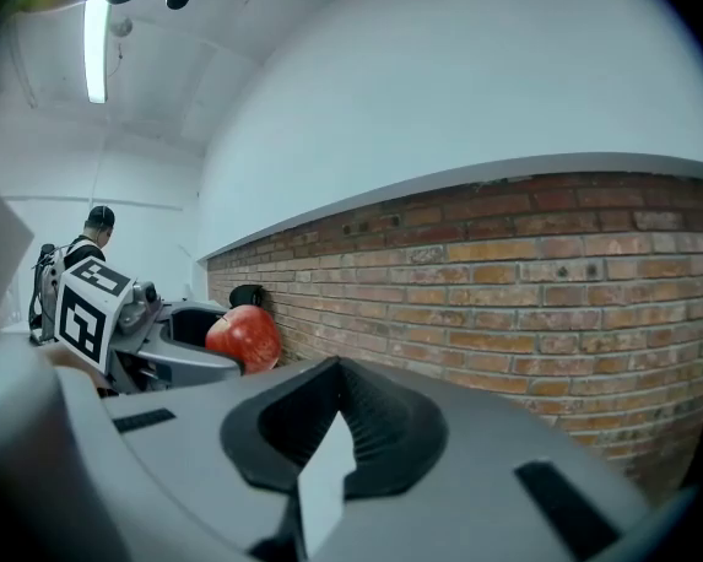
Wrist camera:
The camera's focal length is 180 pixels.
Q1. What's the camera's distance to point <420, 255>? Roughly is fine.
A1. That's 51 centimetres.

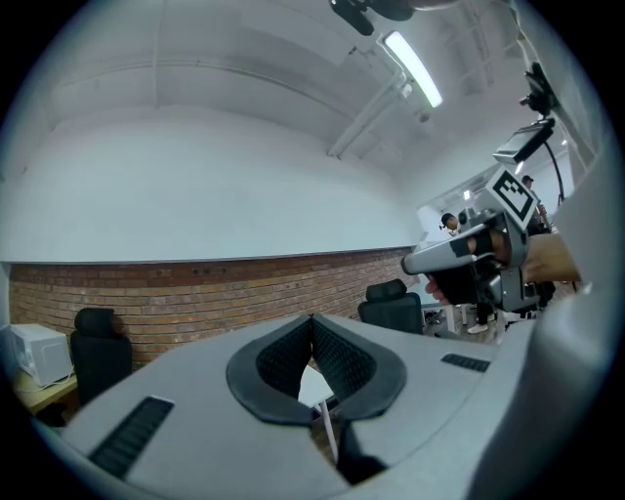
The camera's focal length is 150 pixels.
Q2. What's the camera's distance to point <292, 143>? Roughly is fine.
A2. That's 151 centimetres.

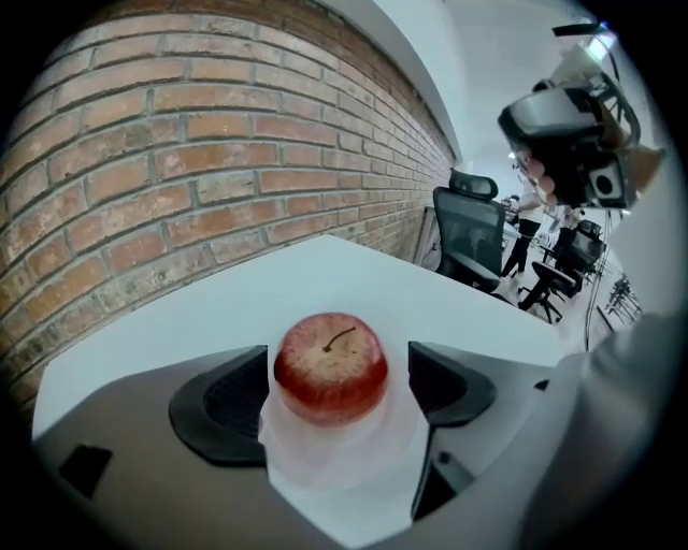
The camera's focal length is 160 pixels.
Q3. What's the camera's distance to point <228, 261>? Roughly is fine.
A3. That's 29 centimetres.

